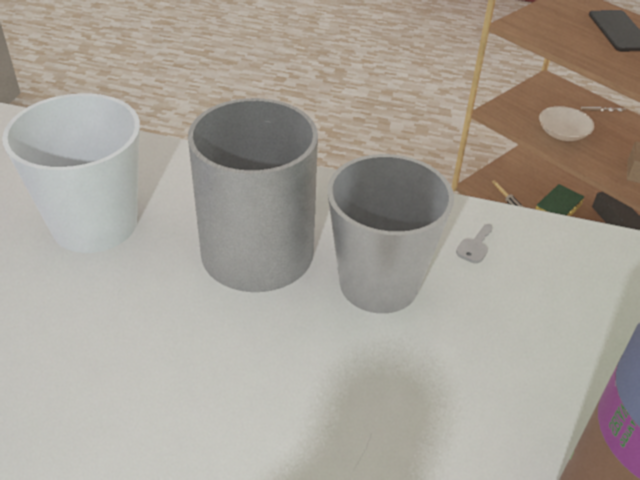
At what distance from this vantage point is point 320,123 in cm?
189.5

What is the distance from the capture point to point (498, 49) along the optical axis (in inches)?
86.84

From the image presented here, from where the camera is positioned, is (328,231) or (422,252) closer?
(422,252)

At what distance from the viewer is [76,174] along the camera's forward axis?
44.8 cm

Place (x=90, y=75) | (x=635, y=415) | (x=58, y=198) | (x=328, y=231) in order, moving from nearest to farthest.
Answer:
(x=635, y=415) → (x=58, y=198) → (x=328, y=231) → (x=90, y=75)

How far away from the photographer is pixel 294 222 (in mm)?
457

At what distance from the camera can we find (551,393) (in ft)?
1.427

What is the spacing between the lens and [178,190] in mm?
559

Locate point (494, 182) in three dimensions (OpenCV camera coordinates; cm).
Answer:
(40.2, -13.2, 169.9)

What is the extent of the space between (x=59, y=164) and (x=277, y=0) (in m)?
2.010

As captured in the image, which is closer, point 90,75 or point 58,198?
point 58,198

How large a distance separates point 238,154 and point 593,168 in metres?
1.112

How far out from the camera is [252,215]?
0.440 m

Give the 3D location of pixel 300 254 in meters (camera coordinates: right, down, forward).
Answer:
(-0.013, 0.009, 0.482)

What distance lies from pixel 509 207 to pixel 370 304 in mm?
156

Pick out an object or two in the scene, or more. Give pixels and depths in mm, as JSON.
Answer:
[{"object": "key", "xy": [474, 246], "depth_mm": 520}, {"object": "cup", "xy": [386, 204], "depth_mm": 486}]

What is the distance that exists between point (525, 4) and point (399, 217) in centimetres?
217.7

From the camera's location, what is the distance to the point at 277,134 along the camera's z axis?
488 millimetres
